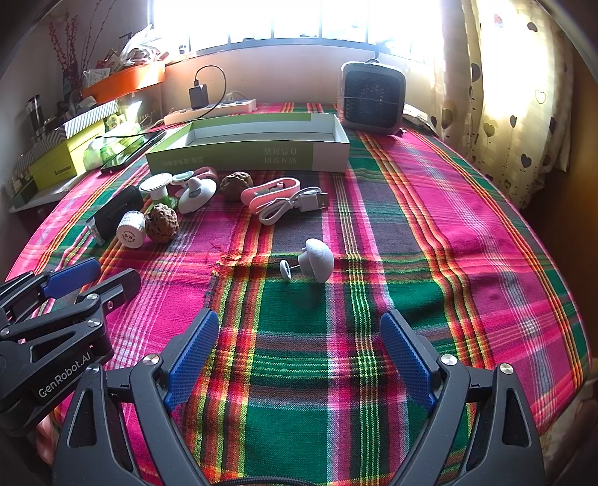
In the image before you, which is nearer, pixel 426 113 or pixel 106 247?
pixel 106 247

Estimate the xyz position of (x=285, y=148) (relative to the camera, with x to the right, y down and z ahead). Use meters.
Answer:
(-0.012, -0.105, 0.221)

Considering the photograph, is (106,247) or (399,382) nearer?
(399,382)

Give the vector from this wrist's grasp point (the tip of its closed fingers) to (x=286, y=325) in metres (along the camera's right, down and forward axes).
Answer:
(-0.007, 0.003, -0.011)

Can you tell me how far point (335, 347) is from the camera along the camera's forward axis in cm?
10.9

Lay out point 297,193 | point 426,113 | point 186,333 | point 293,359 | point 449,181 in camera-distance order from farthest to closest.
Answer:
1. point 426,113
2. point 449,181
3. point 297,193
4. point 293,359
5. point 186,333

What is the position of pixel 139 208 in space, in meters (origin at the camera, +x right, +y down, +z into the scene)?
(-0.162, -0.043, 0.194)

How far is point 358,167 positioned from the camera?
249 mm

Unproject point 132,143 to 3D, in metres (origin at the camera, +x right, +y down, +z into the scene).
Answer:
(-0.351, -0.228, 0.358)

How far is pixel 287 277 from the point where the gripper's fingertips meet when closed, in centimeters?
2.2

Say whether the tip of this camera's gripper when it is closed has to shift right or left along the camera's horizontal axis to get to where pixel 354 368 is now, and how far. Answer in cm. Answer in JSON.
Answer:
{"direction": "right", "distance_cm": 2.7}

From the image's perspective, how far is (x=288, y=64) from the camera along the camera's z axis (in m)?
0.511

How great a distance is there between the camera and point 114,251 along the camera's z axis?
155 mm

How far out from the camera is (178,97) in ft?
1.852

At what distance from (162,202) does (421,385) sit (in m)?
0.228

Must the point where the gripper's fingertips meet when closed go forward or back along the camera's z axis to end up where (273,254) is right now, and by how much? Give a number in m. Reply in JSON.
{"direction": "forward", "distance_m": 0.023}

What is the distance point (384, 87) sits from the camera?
0.289 m

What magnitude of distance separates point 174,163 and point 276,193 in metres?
0.146

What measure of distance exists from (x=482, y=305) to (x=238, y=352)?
160 mm

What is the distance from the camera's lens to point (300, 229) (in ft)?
0.568

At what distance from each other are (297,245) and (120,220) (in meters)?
0.171

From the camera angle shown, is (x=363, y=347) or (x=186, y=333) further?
(x=363, y=347)

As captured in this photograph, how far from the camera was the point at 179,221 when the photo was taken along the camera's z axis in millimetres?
180

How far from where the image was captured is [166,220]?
0.148 metres

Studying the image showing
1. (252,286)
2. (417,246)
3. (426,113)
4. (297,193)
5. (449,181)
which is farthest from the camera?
(426,113)

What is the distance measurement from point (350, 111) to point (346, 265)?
317 mm

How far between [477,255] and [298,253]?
15.3 cm
